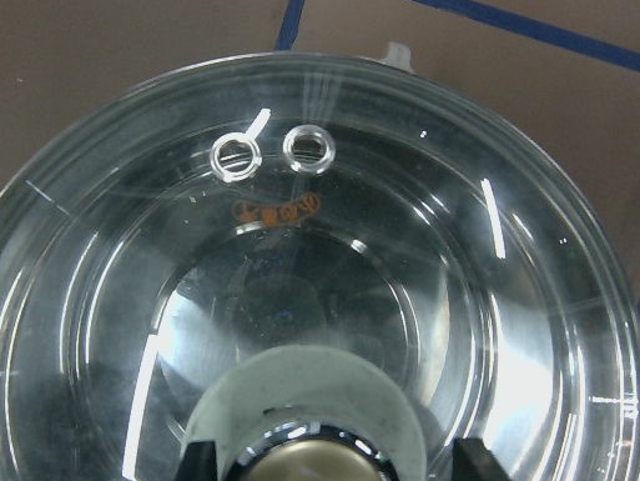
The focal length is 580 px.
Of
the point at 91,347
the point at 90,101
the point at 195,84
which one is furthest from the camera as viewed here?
the point at 90,101

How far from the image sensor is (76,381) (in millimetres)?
219

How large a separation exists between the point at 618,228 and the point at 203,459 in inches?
11.35

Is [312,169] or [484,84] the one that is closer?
[312,169]

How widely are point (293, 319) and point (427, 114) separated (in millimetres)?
99

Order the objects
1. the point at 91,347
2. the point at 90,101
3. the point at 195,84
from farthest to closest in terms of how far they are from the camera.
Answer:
the point at 90,101
the point at 91,347
the point at 195,84

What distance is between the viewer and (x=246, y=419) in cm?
15.9

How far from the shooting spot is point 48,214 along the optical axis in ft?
0.662

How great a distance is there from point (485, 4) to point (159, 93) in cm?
21.0

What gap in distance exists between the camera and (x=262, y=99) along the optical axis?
0.210 metres

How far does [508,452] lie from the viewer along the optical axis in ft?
0.749

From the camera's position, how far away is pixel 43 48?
314mm

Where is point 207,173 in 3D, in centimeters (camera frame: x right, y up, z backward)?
(-4.4, 2.6, -22.3)

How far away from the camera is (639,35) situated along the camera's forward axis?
1.095 ft

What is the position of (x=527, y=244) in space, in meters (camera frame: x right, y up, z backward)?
(0.077, -0.001, -0.218)

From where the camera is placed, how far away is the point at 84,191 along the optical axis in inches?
8.13

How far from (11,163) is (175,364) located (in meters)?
0.168

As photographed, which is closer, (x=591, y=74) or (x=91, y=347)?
(x=91, y=347)

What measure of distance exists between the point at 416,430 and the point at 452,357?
7.1 cm

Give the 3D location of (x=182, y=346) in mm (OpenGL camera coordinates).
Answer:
(-57, -44, -235)

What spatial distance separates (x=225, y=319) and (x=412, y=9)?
0.204m

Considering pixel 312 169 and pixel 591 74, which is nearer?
pixel 312 169

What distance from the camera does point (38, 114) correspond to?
316 millimetres
